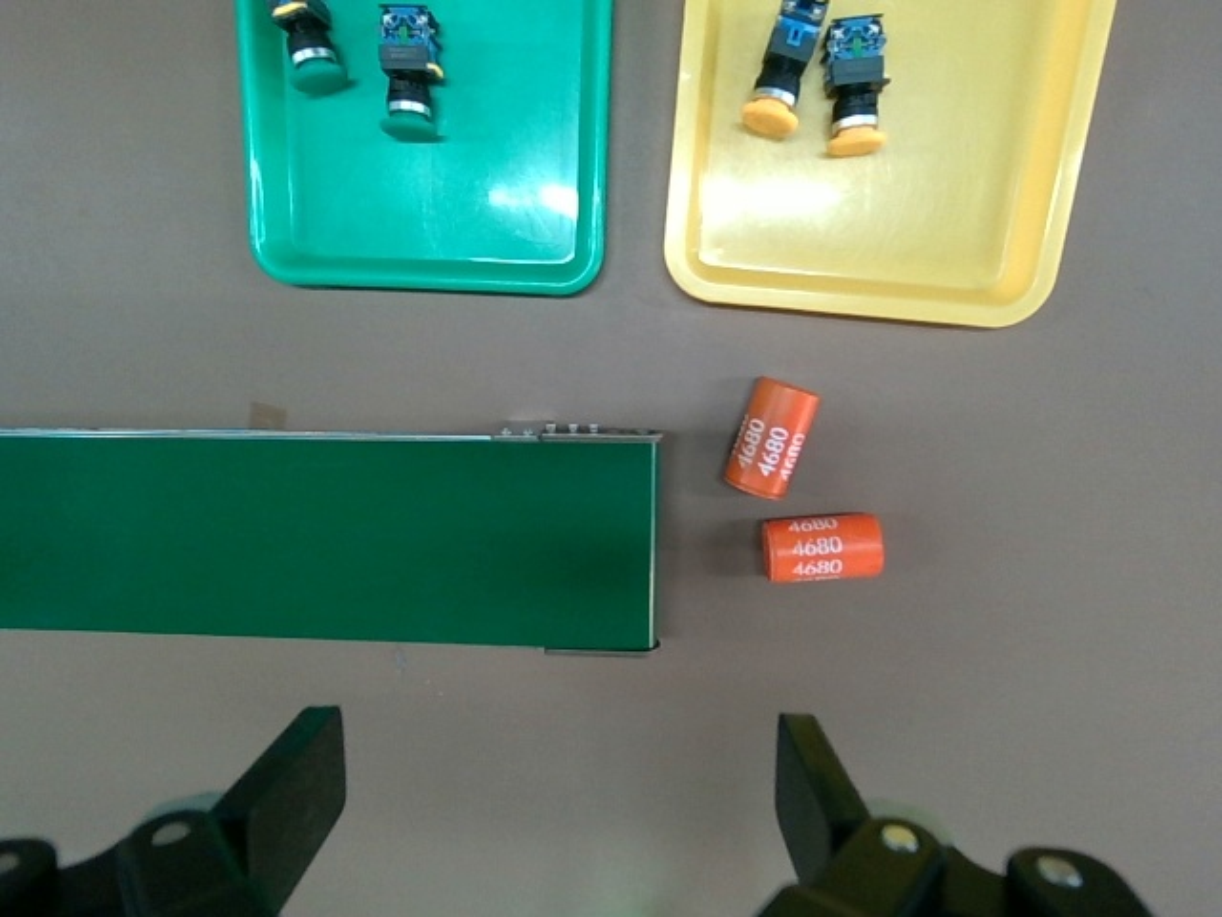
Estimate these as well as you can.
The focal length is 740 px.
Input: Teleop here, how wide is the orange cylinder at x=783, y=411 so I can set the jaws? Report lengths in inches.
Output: About 1.8 in across.
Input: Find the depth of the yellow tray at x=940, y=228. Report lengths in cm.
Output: Around 51.8 cm.
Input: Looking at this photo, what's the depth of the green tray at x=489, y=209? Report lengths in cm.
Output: I'd say 53.3 cm.
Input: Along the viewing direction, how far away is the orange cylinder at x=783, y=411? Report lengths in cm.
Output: 52.2 cm or so.
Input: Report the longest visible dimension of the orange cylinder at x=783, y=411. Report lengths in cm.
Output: About 8.2 cm, I think.
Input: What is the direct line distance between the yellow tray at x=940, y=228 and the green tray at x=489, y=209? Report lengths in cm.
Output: approx 32.1 cm
